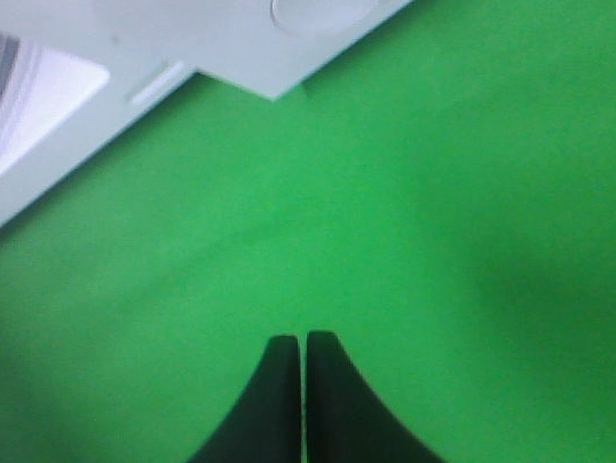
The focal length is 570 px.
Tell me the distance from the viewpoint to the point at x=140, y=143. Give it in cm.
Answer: approximately 26.1 cm
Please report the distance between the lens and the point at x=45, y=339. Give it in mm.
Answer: approximately 295 mm
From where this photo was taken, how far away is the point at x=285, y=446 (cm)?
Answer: approximately 8.2 cm
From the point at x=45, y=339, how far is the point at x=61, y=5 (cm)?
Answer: approximately 21.2 cm
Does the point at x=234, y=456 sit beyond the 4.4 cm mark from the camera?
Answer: yes
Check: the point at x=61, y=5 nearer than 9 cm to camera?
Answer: no
